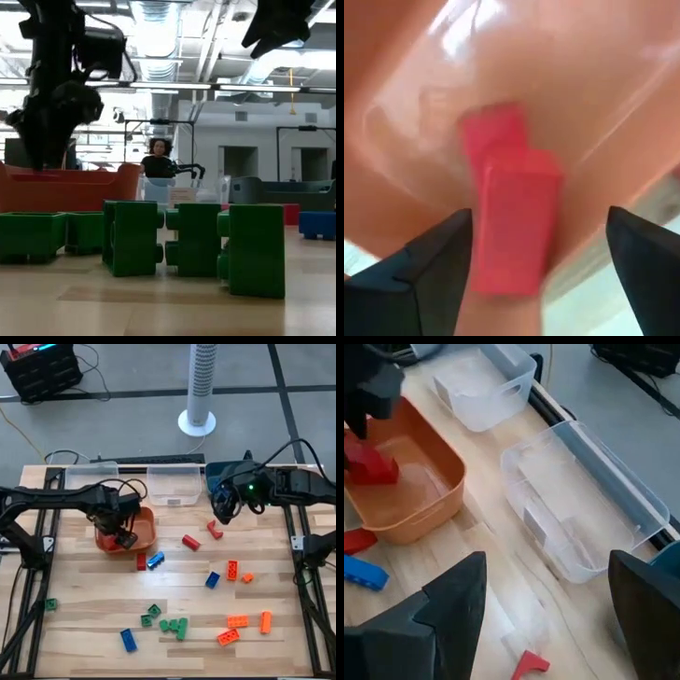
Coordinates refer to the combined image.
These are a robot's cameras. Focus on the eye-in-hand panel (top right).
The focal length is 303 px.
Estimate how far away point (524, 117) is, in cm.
16.5
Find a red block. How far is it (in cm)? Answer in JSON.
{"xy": [513, 229], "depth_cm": 12.2}
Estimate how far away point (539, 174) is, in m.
0.114
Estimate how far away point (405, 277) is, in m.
0.060
